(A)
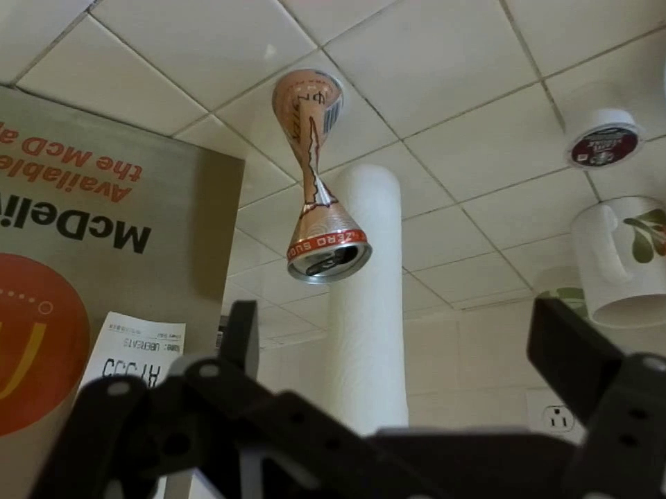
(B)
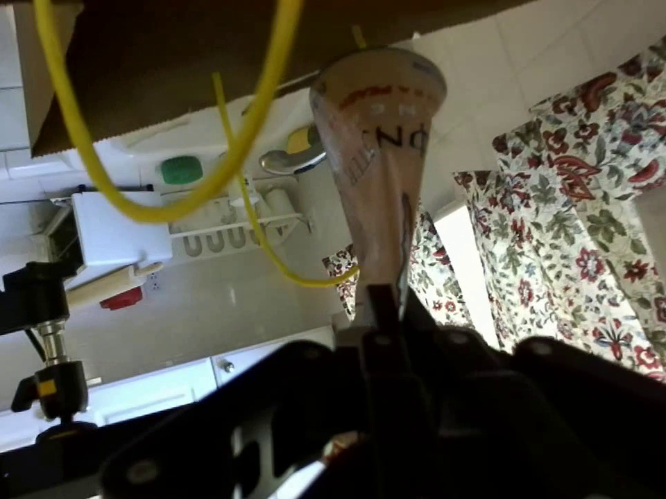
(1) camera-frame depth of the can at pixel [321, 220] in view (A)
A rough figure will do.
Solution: 0.30 m.
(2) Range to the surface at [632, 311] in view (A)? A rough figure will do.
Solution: That's 0.50 m.
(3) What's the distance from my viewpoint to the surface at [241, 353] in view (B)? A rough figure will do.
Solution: Around 1.45 m.
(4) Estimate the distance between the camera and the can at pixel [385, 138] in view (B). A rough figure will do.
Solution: Approximately 0.17 m.
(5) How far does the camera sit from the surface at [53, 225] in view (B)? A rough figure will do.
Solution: The surface at [53, 225] in view (B) sits about 1.33 m away.
